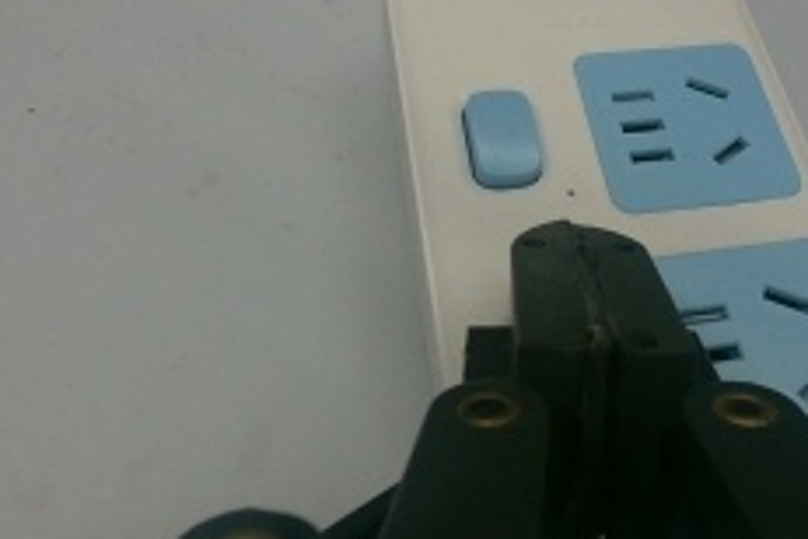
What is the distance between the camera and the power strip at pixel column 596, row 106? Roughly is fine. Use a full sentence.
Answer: From the viewpoint of this photo, the power strip at pixel column 596, row 106 is 13 cm away.
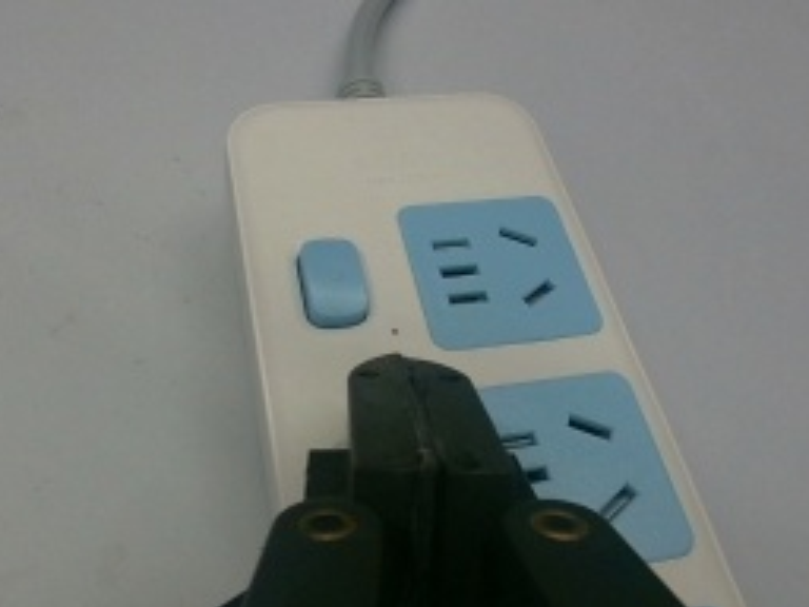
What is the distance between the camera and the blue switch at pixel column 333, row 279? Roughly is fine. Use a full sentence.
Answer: From the viewpoint of this photo, the blue switch at pixel column 333, row 279 is 13 cm away.
